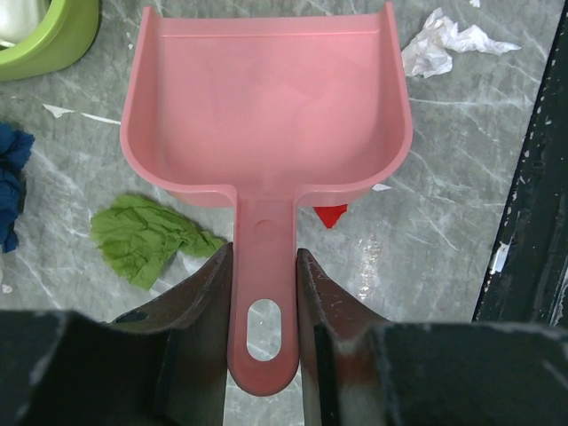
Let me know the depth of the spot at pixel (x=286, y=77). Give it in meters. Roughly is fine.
~0.20 meters
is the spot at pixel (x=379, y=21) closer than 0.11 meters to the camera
no
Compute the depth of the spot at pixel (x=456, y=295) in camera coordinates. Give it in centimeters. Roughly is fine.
~31 centimeters
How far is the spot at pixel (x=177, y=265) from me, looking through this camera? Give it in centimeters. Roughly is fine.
~32 centimeters
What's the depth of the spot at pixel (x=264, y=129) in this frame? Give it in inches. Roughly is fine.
~8 inches
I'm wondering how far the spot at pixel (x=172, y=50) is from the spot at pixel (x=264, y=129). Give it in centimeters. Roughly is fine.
~7 centimeters
